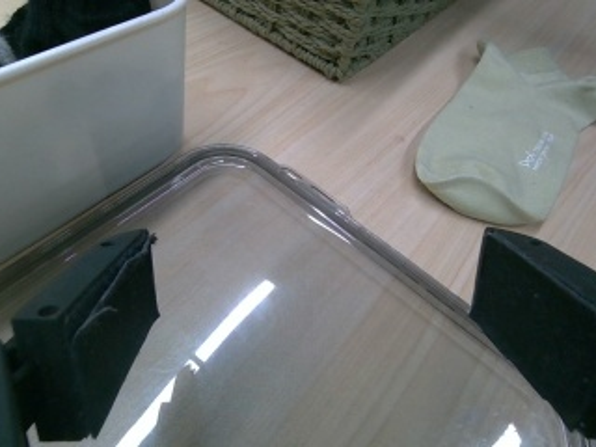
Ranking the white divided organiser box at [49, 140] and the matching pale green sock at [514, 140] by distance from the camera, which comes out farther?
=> the matching pale green sock
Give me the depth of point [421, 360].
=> 16 cm
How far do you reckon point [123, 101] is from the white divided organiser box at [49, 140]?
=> 3 cm
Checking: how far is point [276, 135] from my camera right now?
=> 22 cm
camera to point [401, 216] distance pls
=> 20 cm
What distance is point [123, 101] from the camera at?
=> 14 cm
